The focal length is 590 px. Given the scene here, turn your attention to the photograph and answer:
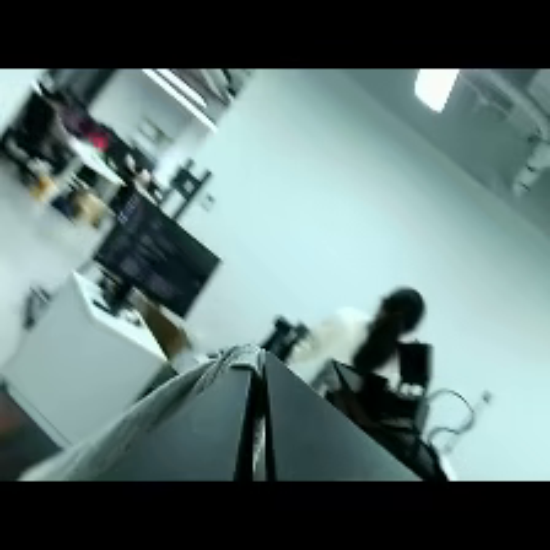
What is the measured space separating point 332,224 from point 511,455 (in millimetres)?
2074

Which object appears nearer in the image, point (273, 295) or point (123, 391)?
point (123, 391)

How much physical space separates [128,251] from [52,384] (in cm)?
73.3

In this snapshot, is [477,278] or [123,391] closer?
[123,391]

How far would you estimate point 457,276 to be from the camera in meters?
4.330

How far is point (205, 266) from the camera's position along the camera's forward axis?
318.9cm

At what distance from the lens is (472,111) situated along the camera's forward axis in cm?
433.4

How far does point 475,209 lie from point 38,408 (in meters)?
3.278

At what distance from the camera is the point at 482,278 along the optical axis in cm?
432.6

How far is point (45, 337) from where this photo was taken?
2729 millimetres

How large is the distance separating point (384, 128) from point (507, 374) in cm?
201.0

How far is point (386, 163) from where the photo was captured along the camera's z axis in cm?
436.5

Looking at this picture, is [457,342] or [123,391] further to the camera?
[457,342]

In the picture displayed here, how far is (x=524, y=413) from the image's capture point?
13.827 ft

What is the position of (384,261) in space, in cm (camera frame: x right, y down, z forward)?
(94.1, -16.9, 434.2)

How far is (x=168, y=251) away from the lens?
10.026 feet

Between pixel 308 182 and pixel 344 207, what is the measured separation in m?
0.328

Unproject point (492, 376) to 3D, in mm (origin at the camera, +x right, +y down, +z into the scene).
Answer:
(1713, 673, 4280)

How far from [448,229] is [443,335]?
0.778 meters

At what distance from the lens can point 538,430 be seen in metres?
4.173

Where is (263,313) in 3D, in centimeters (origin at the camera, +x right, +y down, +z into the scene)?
(5.6, 21.1, 434.0)
